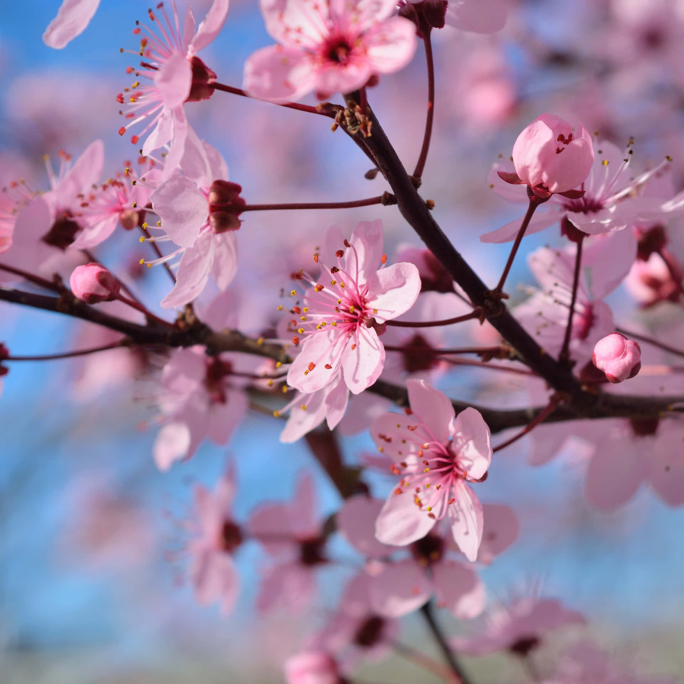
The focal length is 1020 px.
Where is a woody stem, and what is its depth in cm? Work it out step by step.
Location: (429, 104)
Edge pixels: (420, 177), (431, 28)
Size in pixels = √((431 − 420)² + (177 − 28)²) = 149 px
Real size ≈ 1.7 cm
Distance = focal length × real size / size in pixels = 1020 × 1.7 / 149 = 11.6 cm
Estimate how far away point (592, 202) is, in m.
0.135
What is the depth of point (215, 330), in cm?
14.6
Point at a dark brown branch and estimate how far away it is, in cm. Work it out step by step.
Location: (462, 268)
Edge pixels: (347, 98), (574, 402)
Size in pixels = √((574 − 347)² + (402 − 98)²) = 379 px
Real size ≈ 4.5 cm
Distance = focal length × real size / size in pixels = 1020 × 4.5 / 379 = 12.1 cm
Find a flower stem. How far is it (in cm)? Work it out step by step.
Location: (324, 205)
Edge pixels: (240, 210), (396, 200)
Size in pixels = √((396 − 240)² + (210 − 200)²) = 156 px
Real size ≈ 1.8 cm
Distance = focal length × real size / size in pixels = 1020 × 1.8 / 156 = 11.8 cm
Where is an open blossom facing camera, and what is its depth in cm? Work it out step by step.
Location: (434, 469)
Edge pixels: (424, 381), (468, 559)
Size in pixels = √((468 − 424)² + (559 − 381)²) = 183 px
Real size ≈ 2.3 cm
Distance = focal length × real size / size in pixels = 1020 × 2.3 / 183 = 12.8 cm
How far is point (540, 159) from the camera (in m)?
0.116
